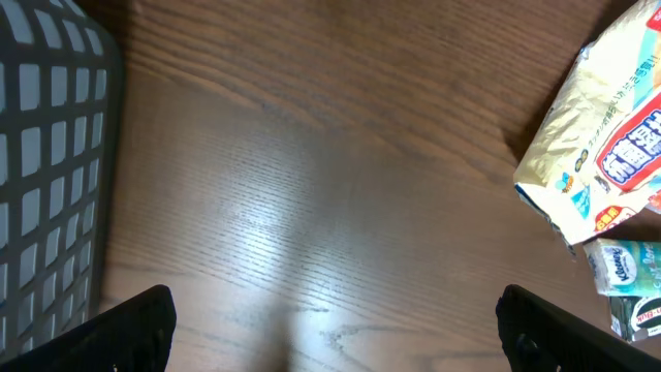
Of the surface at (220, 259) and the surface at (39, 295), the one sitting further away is the surface at (220, 259).
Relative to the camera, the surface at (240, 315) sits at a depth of 14 in.
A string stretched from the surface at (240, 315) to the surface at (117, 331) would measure 12 in.
